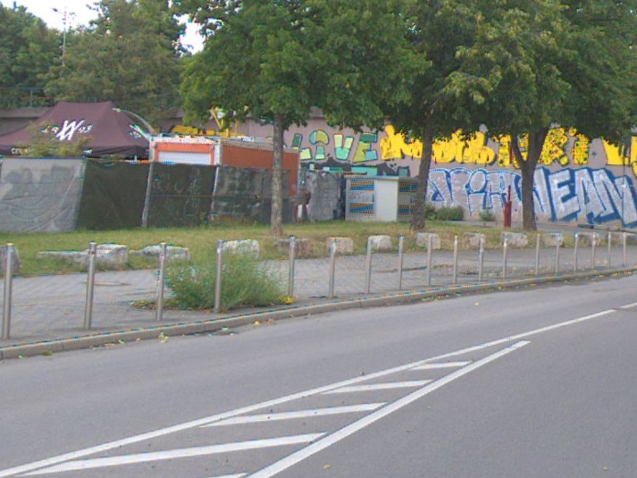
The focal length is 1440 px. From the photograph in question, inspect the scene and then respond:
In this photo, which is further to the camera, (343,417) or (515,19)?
(515,19)

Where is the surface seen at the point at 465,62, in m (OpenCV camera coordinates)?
(4.22, -4.84, 41.33)

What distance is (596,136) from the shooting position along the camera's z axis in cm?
5184

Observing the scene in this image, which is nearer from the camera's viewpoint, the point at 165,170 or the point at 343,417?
the point at 343,417

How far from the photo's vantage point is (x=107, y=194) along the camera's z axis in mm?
38084

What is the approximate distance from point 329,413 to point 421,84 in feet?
108

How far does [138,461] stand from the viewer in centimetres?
884

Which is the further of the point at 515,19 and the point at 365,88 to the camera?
the point at 515,19

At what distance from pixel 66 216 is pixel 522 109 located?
1372 cm

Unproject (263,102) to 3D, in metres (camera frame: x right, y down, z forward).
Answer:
(-1.43, -3.41, 38.21)

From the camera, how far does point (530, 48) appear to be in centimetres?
4151

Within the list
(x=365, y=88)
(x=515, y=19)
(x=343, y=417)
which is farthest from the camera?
(x=515, y=19)

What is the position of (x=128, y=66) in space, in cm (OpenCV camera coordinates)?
(-903, -790, 7078)

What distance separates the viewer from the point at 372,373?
1373 cm

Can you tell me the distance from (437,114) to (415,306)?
21.3 m

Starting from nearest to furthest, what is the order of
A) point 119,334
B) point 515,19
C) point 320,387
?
1. point 320,387
2. point 119,334
3. point 515,19

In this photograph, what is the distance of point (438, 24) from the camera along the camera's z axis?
1645 inches

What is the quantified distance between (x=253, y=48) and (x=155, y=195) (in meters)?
5.89

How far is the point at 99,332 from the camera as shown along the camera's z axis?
16171 mm

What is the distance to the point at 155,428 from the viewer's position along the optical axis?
1013 centimetres

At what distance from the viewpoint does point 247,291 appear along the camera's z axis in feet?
64.5

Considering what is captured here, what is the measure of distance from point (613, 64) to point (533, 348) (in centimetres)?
3374

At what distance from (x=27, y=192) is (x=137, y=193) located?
490cm
